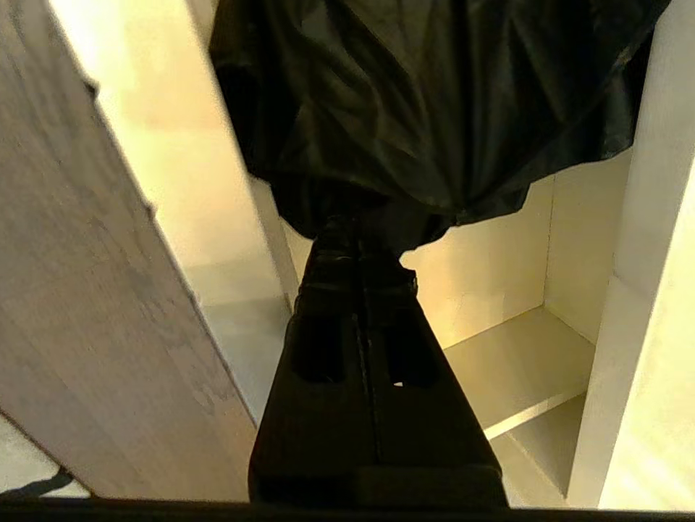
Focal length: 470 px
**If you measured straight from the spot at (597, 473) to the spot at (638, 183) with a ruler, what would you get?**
6.1 in

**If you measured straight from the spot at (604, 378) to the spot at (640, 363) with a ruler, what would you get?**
1.0 in

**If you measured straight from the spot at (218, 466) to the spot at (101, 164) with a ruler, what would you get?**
20.7 in

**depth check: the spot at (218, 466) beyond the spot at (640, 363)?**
yes

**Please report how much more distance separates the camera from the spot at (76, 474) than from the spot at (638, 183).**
18.8 in

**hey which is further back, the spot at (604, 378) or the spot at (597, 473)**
the spot at (597, 473)

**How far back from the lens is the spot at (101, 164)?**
17.9 in

